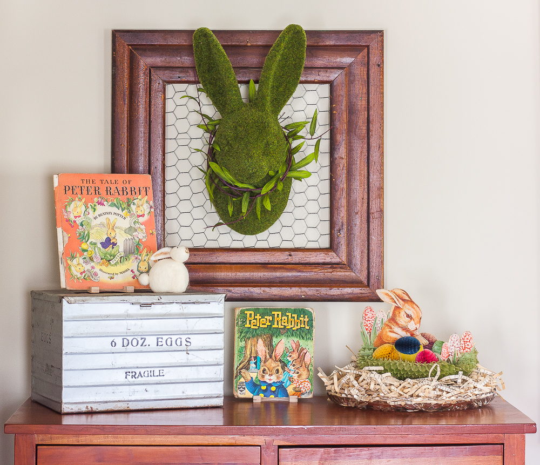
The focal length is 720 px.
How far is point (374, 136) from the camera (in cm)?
141.1
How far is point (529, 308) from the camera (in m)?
1.413
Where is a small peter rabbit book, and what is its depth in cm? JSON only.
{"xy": [103, 229], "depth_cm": 135.9}
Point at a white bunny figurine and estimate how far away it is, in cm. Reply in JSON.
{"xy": [168, 271], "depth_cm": 129.4}
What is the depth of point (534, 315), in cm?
141.3
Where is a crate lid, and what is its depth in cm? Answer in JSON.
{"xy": [126, 297], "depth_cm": 123.5}
